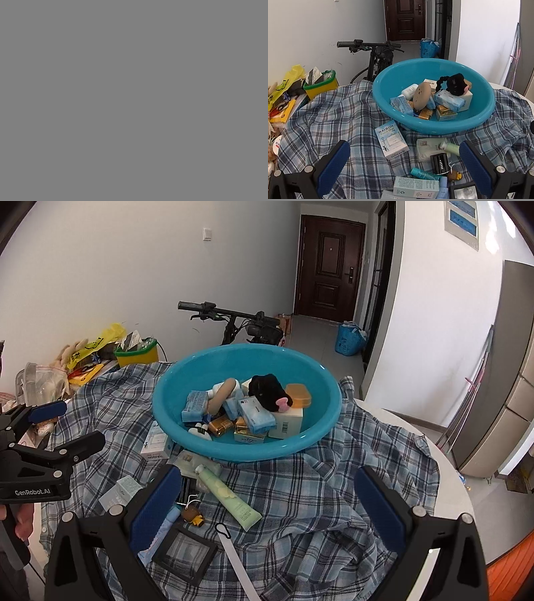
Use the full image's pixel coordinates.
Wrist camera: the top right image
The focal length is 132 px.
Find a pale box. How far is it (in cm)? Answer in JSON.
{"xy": [415, 187], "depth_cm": 19.1}
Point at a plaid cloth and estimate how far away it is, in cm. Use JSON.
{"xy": [340, 117], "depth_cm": 38.9}
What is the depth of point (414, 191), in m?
0.189
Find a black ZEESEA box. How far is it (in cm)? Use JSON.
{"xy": [440, 164], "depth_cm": 23.3}
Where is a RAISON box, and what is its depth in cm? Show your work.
Pixel: (392, 142)
Edge pixels: (380, 145), (401, 134)
Size in pixels = sqrt((401 - 380)^2 + (145 - 134)^2) = 24 px
Physical size ≈ 5.5 cm
Depth = focal length * physical size / size in pixels = 132 * 5.5 / 24 = 30.2 cm
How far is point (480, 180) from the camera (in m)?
0.067
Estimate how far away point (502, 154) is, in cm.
22.4
